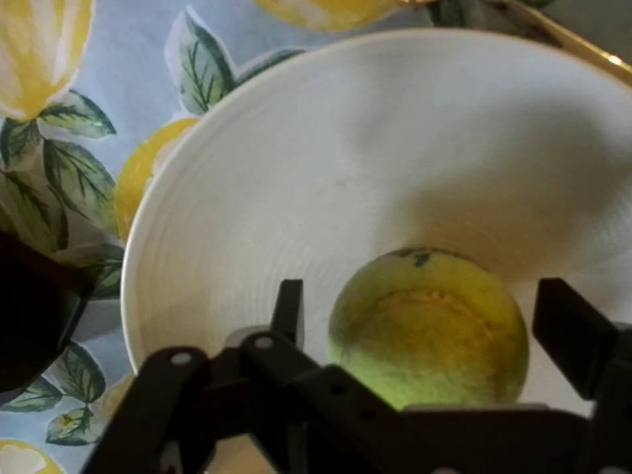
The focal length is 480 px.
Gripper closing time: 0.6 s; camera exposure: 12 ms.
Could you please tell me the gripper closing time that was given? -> The gripper closing time given is 0.6 s.
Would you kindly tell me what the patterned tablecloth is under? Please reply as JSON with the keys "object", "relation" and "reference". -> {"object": "patterned tablecloth", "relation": "under", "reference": "white dish"}
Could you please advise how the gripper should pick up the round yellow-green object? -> Please close the jaws gently around its opposite sides and lift it straight up.
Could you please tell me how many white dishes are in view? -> One white dish.
Please verify whether the lens is less than 270 millimeters from the light green ball at <428, 328>. Answer yes or no. -> Yes.
